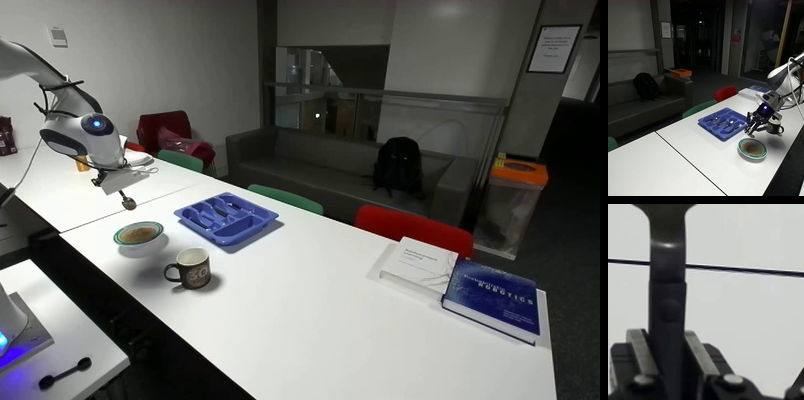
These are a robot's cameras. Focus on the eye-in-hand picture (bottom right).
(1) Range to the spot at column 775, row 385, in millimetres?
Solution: The spot at column 775, row 385 appears at a camera distance of 669 millimetres.
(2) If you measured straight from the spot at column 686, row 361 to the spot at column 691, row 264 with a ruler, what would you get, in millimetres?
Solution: The vector from the spot at column 686, row 361 to the spot at column 691, row 264 has a length of 301 millimetres.
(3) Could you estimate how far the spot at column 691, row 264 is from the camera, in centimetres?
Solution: The camera sees the spot at column 691, row 264 at a depth of 45.0 centimetres.
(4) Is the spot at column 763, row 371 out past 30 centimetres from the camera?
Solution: yes
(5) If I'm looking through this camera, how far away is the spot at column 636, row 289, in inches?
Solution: The range from the camera to the spot at column 636, row 289 is 19.4 inches.
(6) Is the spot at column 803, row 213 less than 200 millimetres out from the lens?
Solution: no
